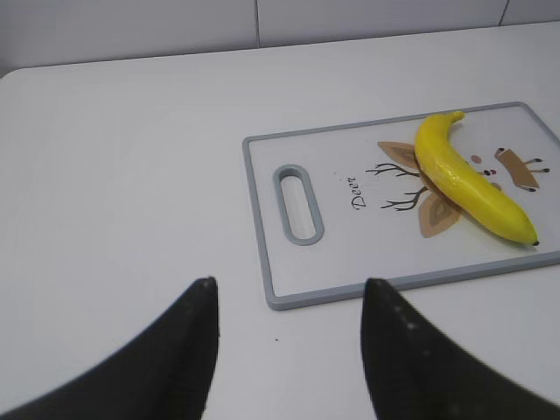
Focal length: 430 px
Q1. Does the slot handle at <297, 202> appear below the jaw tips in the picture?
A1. no

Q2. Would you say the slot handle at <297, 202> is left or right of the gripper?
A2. right

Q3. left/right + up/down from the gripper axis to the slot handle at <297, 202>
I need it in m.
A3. 0.012 metres to the right and 0.095 metres down

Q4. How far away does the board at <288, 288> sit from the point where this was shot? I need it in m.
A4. 0.387 metres

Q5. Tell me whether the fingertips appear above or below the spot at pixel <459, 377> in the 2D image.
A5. above

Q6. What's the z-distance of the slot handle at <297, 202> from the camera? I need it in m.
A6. 0.457 metres

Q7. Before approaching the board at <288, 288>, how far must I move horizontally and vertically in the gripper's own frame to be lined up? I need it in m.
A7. 0.002 metres to the right and 0.141 metres down

